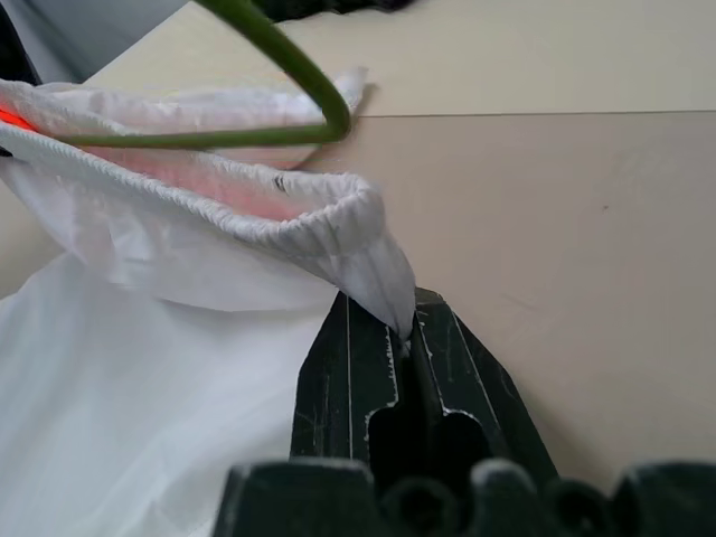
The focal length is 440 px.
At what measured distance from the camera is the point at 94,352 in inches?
9.57

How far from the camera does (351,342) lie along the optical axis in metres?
0.064

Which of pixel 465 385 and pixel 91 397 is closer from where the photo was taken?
pixel 465 385

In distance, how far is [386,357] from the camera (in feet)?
0.206

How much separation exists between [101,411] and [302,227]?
211 millimetres

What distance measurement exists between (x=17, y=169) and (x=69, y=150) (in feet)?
0.267

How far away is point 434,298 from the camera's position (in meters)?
0.073

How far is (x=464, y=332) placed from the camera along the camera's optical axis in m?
0.067

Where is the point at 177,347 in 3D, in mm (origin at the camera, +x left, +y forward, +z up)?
(80, 201, -38)

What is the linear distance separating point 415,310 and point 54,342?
0.882ft

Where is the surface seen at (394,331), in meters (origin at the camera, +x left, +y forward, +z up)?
(-0.006, 0.067, -0.010)

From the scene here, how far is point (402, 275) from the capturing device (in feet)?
0.222

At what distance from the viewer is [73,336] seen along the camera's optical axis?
25.2cm

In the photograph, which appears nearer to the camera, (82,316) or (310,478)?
(310,478)

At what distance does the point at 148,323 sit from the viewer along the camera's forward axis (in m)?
0.221

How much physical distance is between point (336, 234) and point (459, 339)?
2.4 centimetres

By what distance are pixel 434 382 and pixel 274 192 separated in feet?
0.150

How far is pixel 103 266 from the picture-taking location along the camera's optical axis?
186 mm

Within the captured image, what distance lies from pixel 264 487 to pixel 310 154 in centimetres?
24.8

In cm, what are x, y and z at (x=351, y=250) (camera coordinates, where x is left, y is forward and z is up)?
(0.0, 6.6, 0.2)

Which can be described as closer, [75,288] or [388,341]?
[388,341]
